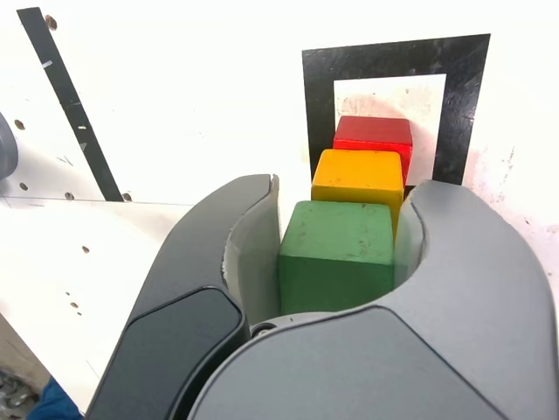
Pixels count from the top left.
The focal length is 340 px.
Query: Camera distance of the green cube near (336, 255)?
1. 25.5 centimeters
2. 11.6 centimeters
Result: 2
Query: Which is nearest the camera out of the spot at pixel (55, 37) and the spot at pixel (505, 127)?
1. the spot at pixel (505, 127)
2. the spot at pixel (55, 37)
Result: 1
Query: What's the distance from my viewpoint to the spot at pixel (151, 37)?
1. 21.4 centimeters
2. 12.2 centimeters
3. 6.9 centimeters
Result: 1
Query: In three-dimensional space, how far apart are the spot at pixel (237, 144) and the green cube near (336, 255)?
1. 39.4 centimeters
2. 9.1 centimeters
3. 24.1 centimeters
4. 14.8 centimeters
Result: 4
Query: I need the actual distance from the spot at pixel (55, 37) to the spot at pixel (521, 20), not the on-screen one.
1. 28.0 centimeters
2. 12.9 centimeters
3. 2.8 centimeters
4. 6.0 centimeters
Result: 1
